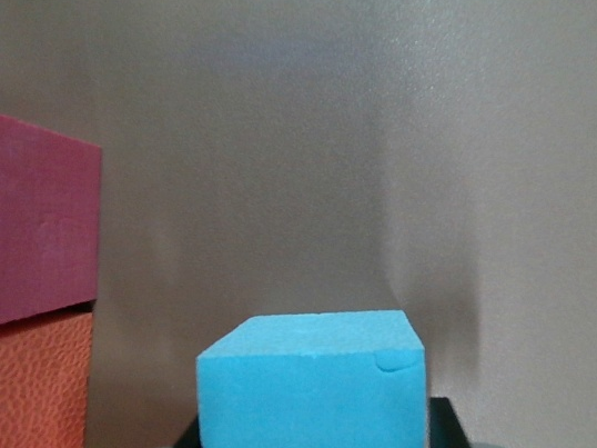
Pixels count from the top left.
How far is the red block near (50, 171) laterally from where the fingertips are? (in centimetres) Use a full sentence.
=> The side-to-side move that centers the gripper on the red block near (50, 171) is 9.0 centimeters left.
how much sideways and how much vertical for the gripper to target the light blue block near (312, 397)
(in centimetres) Use a full sentence.
=> In the plane normal to the approach direction, the tool must move to align with the light blue block near (312, 397) by 0.1 centimeters left and 3.1 centimeters up.
The light blue block near (312, 397) — depth? (in centimetres) Use a full sentence.
=> The estimated depth of the light blue block near (312, 397) from the camera is 10.5 centimeters.
